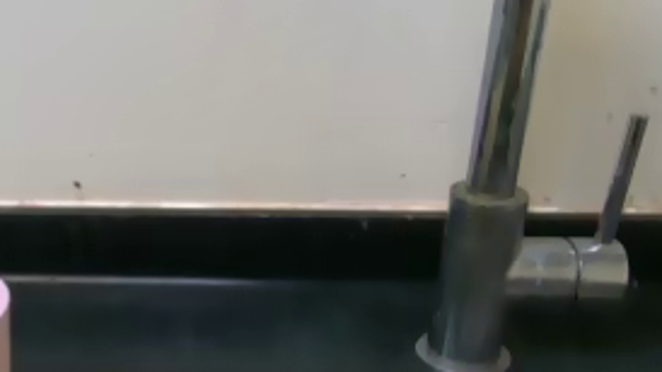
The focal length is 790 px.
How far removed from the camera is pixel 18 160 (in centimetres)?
48.0

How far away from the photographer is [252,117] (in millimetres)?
489

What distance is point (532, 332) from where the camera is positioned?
0.455 metres

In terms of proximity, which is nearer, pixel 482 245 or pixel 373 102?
pixel 482 245

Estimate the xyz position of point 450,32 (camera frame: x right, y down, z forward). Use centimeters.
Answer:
(6.5, -8.6, 48.8)

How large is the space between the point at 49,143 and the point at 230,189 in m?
0.118

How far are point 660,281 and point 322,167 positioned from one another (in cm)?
21.5

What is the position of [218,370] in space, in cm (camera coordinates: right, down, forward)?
(-5.7, 9.4, 39.5)

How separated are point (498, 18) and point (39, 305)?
0.948ft

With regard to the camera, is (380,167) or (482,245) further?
(380,167)

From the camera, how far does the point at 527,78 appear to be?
38.9 cm

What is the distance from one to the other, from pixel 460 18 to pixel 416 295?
16.1 centimetres

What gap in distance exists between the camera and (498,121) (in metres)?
0.394

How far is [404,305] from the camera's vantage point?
0.474 m

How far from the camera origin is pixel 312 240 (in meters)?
0.497

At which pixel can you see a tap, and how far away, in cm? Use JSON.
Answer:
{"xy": [503, 124], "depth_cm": 39.3}

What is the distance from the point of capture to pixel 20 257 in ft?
1.572
